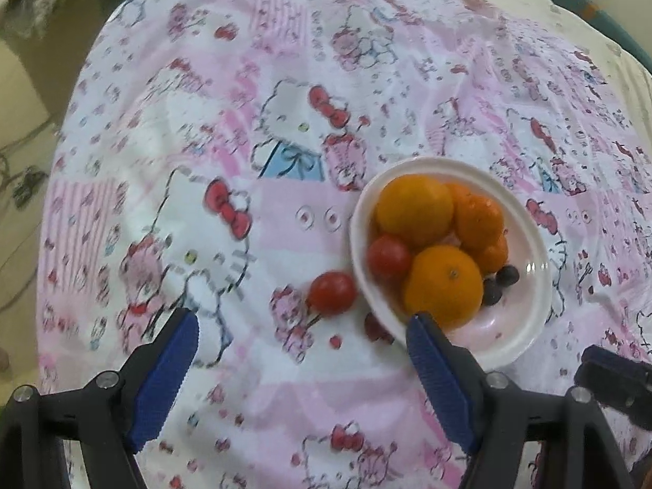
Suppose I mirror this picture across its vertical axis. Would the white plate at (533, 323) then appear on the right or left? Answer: left
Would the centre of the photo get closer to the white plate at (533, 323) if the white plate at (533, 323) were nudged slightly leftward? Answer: yes
